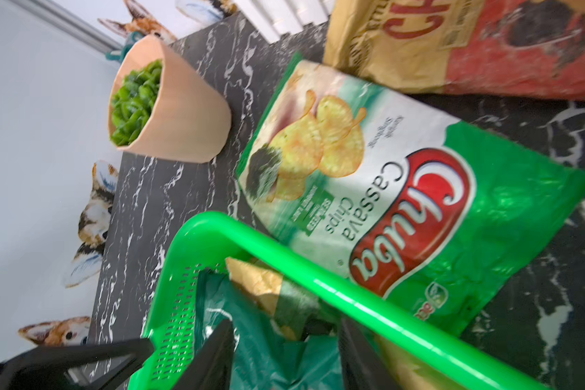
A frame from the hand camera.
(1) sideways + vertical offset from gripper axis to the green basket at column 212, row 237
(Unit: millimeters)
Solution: Left 79 millimeters and down 55 millimeters.
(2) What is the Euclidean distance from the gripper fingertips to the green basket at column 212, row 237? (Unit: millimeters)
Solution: 165 millimeters.
